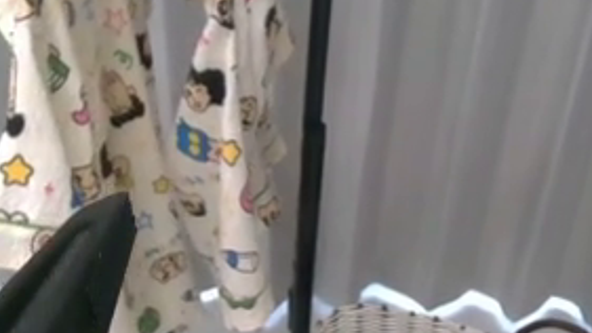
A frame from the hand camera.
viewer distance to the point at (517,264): 1.59 meters
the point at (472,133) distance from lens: 1.42 meters
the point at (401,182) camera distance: 1.47 meters
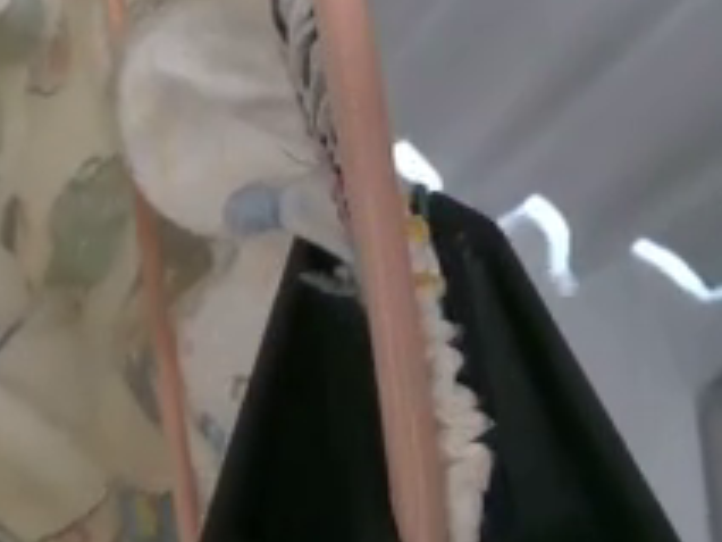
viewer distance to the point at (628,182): 1.45 meters
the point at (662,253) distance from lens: 1.68 meters
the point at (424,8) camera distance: 1.21 meters
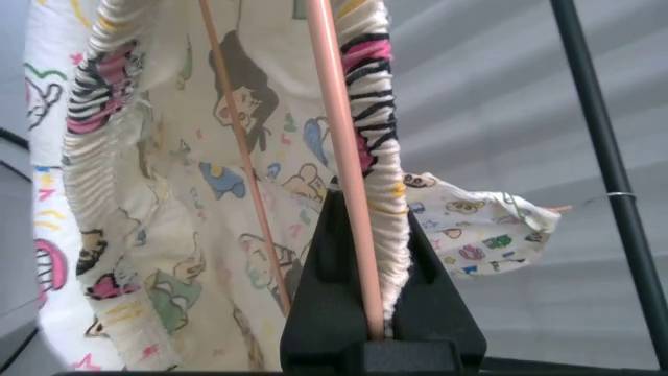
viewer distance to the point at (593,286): 0.91 meters
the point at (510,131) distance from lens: 1.04 meters
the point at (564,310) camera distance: 0.95 meters
